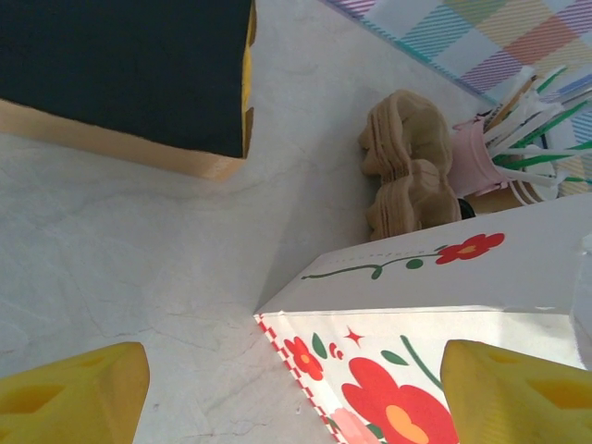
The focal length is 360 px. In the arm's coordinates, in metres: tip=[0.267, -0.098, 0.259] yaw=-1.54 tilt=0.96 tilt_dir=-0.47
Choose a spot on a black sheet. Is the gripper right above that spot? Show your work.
Black sheet: pixel (149, 69)
Where the gripper would land: (120, 357)
Offset right in the picture ≈ -0.018 m (measured in the arm's xy plane; from this camera angle, the point appears right of the landing spot)
Offset up in the picture ≈ 0.234 m
Picture right, in the arm's axes = (cos(yaw), sin(yaw)) = (cos(-1.54), sin(-1.54)) = (0.031, -1.000)
Picture up, in the arm's axes = (-sin(yaw), cos(yaw)) = (1.000, 0.031)
Move = offset right * picture right + offset up * picture up = -0.018 * (0.031, -1.000) + 0.234 * (1.000, 0.031) = (0.233, 0.025) m
Goal = tip + move = (0.267, -0.098) + (0.233, 0.025) = (0.500, -0.073) m
Length of the move = sqrt(0.233^2 + 0.025^2) = 0.234 m
Lined up (within 0.02 m)? 0.234 >= 0.02, so no
